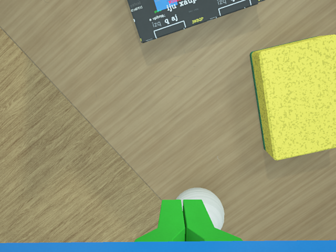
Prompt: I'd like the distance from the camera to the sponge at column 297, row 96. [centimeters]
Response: I'd estimate 26.9cm.

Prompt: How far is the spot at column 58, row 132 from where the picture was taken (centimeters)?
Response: 120.5cm or so.

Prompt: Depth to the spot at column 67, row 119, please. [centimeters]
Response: 119.0cm, roughly.

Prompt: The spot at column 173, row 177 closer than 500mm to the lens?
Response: Yes.

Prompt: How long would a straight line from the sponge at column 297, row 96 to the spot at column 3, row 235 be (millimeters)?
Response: I'd say 1518mm.

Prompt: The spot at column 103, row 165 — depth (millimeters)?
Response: I'd say 1247mm.

